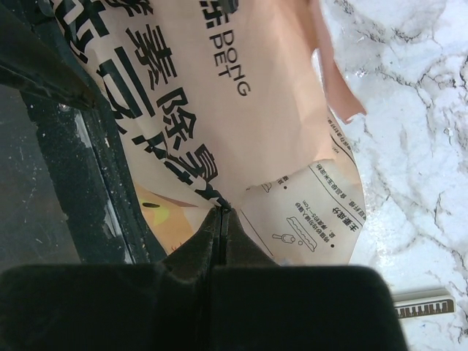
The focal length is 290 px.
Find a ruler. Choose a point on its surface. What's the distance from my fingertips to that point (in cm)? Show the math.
Where the fingertips would meet: pixel (224, 215), depth ≈ 14.9 cm
Ruler: pixel (424, 300), depth ≈ 23.9 cm
Ahead = object depth - fingertip depth = 23.9 - 14.9 = 9.0 cm
Right of the fingertips ≈ 16.5 cm
Down from the fingertips ≈ 8.4 cm
Distance = √(ahead² + right² + down²) = √(9.0² + 16.5² + 8.4²) = 20.6 cm
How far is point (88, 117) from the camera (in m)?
0.294
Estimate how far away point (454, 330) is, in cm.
24.3
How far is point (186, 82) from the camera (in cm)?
12.9
